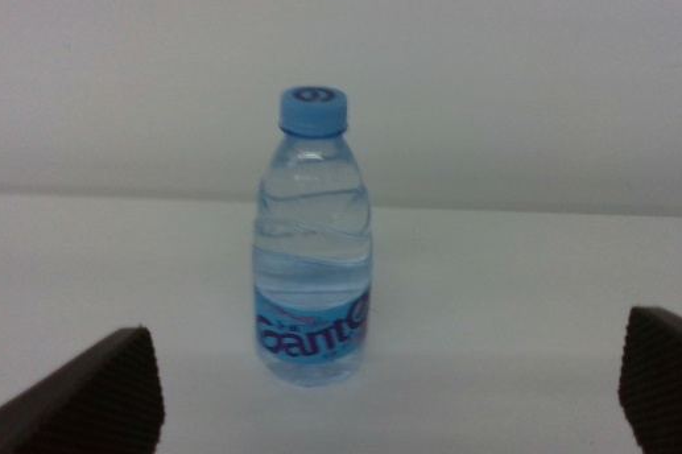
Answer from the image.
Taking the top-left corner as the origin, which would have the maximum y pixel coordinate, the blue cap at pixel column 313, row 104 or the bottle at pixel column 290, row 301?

the bottle

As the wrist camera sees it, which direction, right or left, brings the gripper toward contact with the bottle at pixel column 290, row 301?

left

